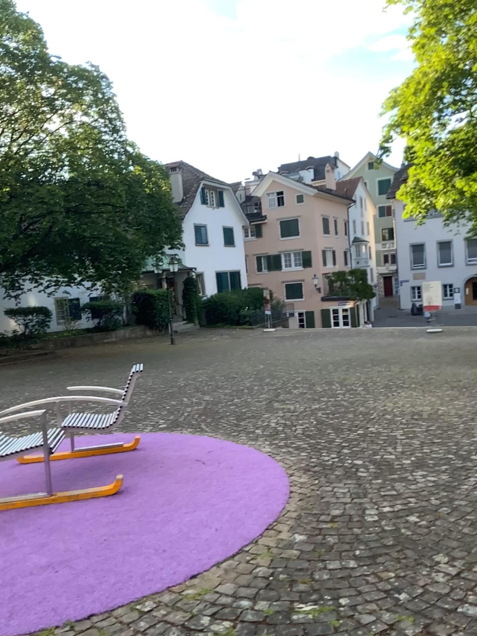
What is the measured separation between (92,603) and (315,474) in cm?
222

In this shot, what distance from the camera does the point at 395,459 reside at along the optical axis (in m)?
4.41

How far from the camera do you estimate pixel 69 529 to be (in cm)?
339

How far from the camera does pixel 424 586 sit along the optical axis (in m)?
2.42

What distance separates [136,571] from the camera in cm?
277

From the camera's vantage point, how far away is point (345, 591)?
8.03ft

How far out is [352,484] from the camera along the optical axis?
3934mm

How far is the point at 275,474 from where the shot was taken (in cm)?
427

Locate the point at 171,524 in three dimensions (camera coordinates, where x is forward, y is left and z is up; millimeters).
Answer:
(3393, 424, -1370)

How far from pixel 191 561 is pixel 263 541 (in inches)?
18.3

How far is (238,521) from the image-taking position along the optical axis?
11.0ft

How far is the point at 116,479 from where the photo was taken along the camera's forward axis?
430cm

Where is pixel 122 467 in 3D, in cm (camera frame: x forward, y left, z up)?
(467, 102, -138)

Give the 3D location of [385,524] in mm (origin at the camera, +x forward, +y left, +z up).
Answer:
(3162, -885, -1277)
